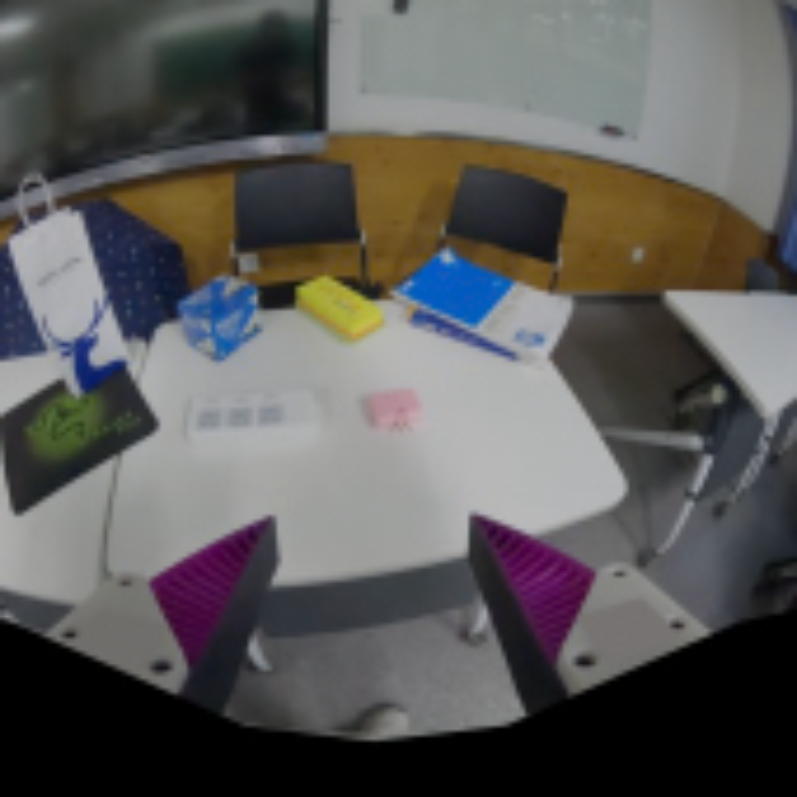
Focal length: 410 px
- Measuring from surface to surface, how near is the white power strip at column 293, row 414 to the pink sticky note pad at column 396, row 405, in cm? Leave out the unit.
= 6.9
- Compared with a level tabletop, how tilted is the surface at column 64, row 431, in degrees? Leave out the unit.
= 1
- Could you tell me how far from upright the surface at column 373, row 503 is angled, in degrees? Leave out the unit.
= 90
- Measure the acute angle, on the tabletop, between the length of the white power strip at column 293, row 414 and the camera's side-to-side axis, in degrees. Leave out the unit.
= 10
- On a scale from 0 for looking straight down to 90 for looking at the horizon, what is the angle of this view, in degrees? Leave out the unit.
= 43
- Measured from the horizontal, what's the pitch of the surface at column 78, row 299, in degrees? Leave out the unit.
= 86
